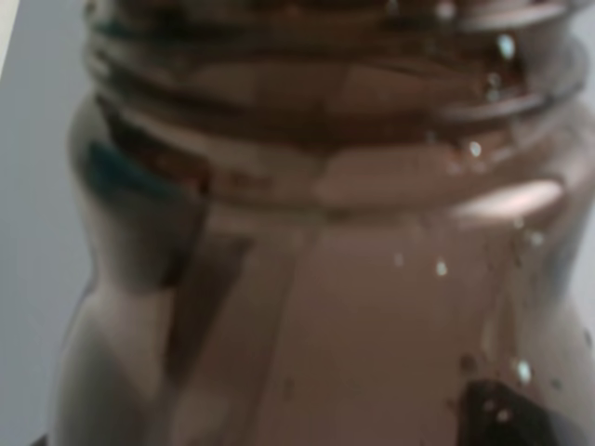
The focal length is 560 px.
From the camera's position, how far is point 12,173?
1.066 feet

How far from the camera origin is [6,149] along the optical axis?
1.077ft

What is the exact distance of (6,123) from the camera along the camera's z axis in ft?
1.091

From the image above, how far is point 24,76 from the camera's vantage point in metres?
0.342

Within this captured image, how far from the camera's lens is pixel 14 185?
32.3cm
